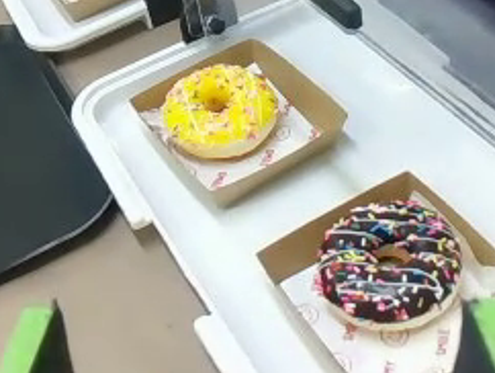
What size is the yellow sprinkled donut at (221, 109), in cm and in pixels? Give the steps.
Actual size ~ 9.2 cm
Edges: (162, 112), (277, 112)
Apparent size = 277 - 162 = 115 px
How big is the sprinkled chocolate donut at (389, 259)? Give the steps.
Actual size ~ 9.0 cm
Edges: (317, 273), (460, 258)
Apparent size = sqrt((460 - 317)**2 + (273 - 258)**2) = 144 px
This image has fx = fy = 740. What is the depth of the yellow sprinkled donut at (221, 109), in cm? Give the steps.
Distance from the camera = focal length * actual size / apparent size = 740 * 9.2 / 115 = 59.2 cm
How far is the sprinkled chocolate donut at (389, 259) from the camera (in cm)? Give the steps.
Distance from the camera = focal length * actual size / apparent size = 740 * 9.0 / 144 = 46.2 cm
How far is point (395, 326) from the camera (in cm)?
42.7
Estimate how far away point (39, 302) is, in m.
0.512
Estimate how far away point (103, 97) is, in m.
0.646
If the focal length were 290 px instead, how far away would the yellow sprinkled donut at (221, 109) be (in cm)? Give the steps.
Distance from the camera = focal length * actual size / apparent size = 290 * 9.2 / 115 = 23.2 cm
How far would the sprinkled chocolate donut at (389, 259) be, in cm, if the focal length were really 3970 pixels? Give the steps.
Distance from the camera = focal length * actual size / apparent size = 3970 * 9.0 / 144 = 248.1 cm
